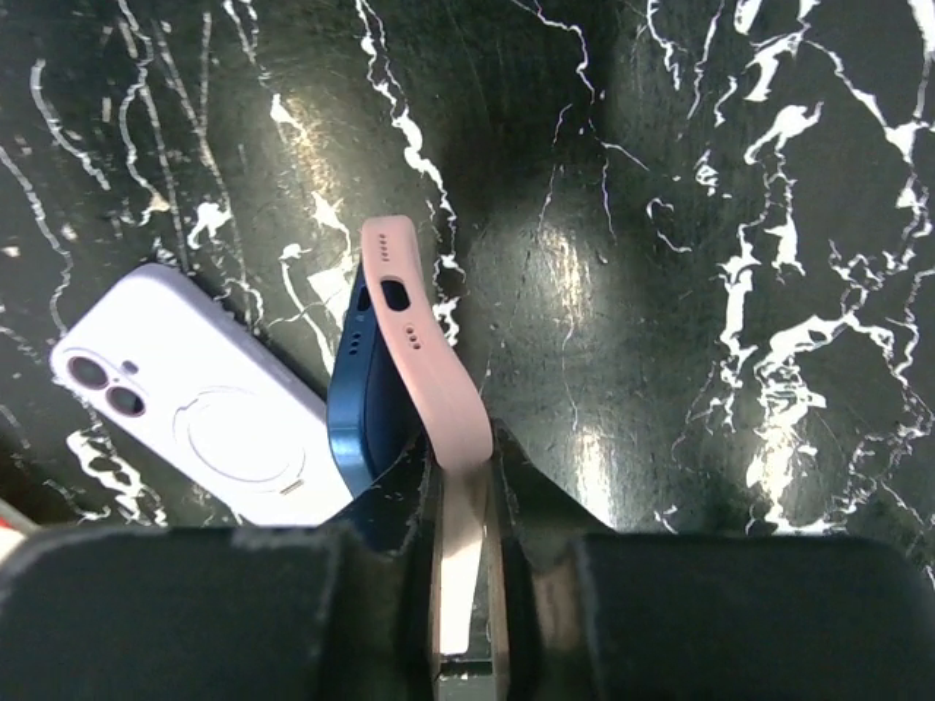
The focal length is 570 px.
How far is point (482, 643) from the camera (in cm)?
33.4
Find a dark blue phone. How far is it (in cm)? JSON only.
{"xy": [363, 424], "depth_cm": 11.3}
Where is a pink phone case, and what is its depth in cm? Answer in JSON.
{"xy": [427, 352], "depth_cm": 11.3}
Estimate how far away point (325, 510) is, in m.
0.264
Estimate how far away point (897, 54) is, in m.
0.158
